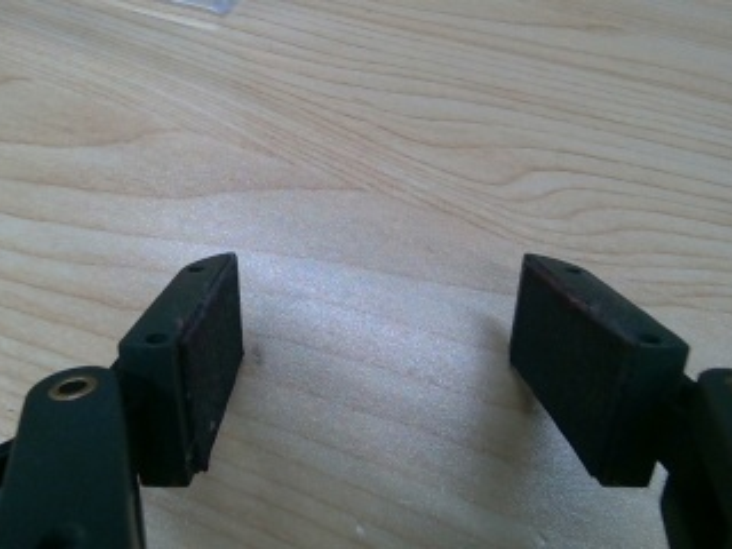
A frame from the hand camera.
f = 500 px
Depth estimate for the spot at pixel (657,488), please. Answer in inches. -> around 3.8 in
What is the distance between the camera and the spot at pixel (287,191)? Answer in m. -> around 0.130 m
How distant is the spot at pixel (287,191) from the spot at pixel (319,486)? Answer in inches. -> around 2.9 in
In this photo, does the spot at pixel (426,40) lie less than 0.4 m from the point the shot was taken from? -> yep
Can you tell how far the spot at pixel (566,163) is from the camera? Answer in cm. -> around 14.0 cm
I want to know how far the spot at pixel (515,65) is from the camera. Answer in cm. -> around 15.8 cm
